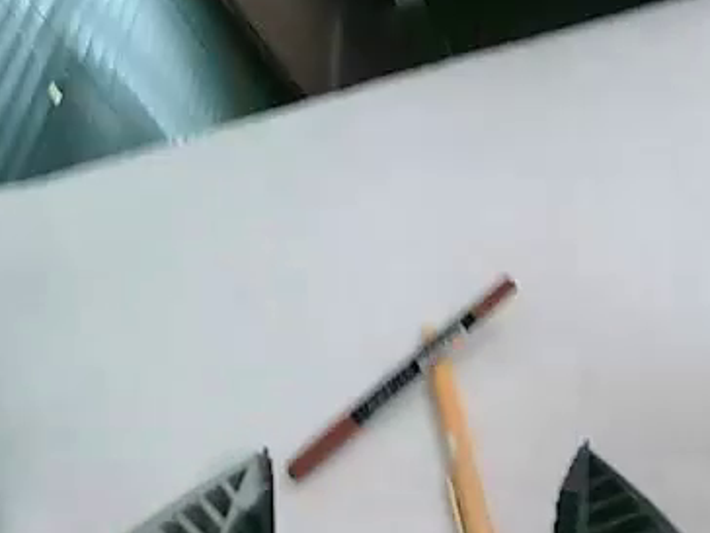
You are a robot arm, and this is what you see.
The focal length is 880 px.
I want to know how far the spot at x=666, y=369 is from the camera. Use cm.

37.0 centimeters

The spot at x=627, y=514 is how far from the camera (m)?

0.113 meters

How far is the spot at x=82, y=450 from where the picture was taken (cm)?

48.7 centimeters

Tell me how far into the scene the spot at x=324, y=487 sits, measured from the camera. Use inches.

16.1 inches

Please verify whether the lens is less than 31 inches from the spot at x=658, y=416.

yes

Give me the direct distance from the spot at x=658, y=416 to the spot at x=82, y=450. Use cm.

30.7 centimeters

